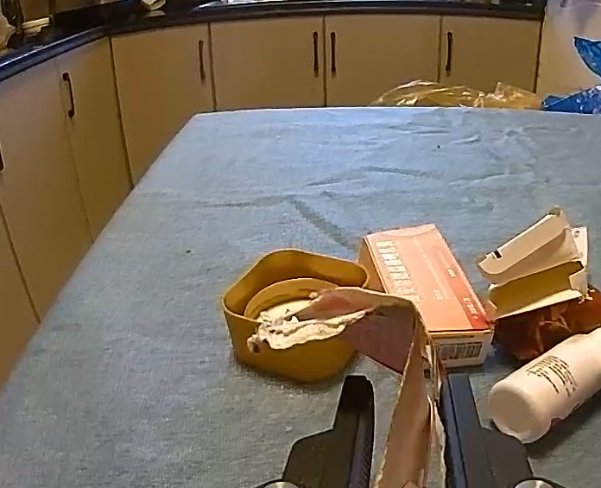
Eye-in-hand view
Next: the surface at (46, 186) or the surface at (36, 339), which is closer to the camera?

the surface at (36, 339)

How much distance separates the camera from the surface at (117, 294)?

323 millimetres

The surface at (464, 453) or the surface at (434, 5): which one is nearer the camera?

the surface at (464, 453)

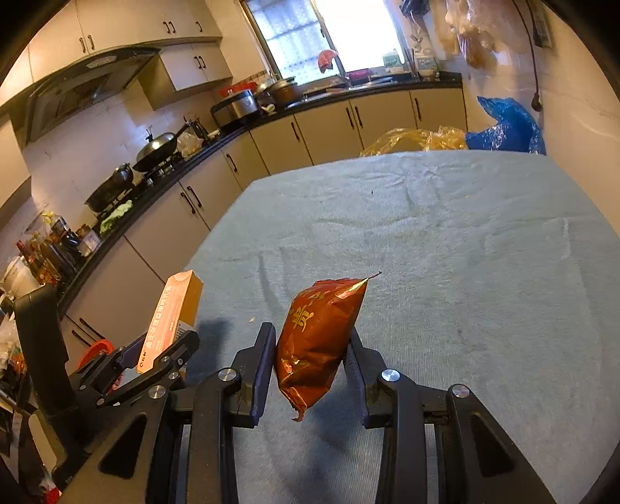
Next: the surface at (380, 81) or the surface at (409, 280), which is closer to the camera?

the surface at (409, 280)

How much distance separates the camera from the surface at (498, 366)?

121 millimetres

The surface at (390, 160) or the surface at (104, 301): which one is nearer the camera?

the surface at (390, 160)

